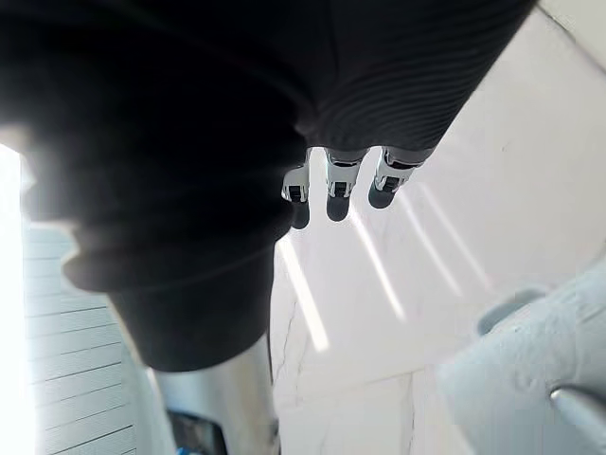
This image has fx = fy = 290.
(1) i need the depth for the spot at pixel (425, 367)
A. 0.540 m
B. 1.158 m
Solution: A. 0.540 m
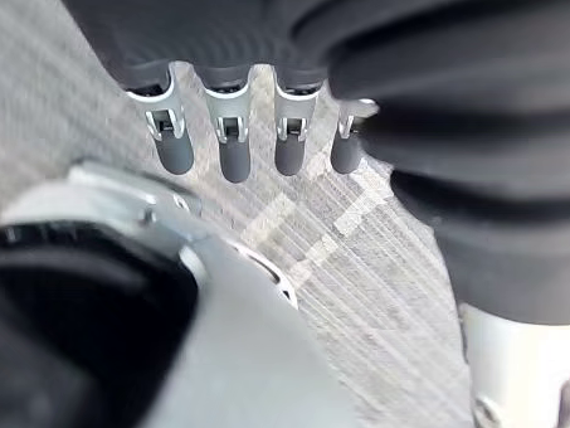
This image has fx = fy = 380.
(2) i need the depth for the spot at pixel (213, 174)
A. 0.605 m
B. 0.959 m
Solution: A. 0.605 m
